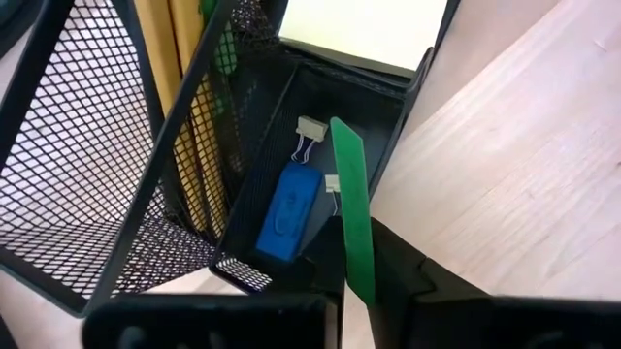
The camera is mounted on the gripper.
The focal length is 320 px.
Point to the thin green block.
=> <351, 209>
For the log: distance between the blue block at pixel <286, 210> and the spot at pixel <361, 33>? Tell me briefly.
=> Just about 3.8 in.
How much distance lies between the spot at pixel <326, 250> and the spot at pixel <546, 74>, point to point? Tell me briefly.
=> My estimate is 5.9 in.
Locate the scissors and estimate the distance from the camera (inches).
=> The camera can't see the scissors from here.
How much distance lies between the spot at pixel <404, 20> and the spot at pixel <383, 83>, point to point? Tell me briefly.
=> Best guess: 1.5 in.
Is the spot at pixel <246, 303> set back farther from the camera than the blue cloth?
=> This image doesn't seem to have a blue cloth in it.
